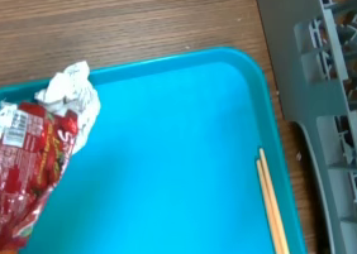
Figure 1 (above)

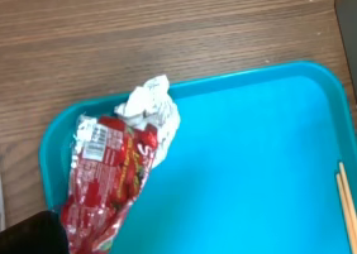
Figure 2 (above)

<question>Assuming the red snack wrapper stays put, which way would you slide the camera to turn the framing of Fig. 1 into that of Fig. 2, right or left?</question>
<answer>left</answer>
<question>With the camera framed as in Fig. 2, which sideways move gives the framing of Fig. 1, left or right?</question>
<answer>right</answer>
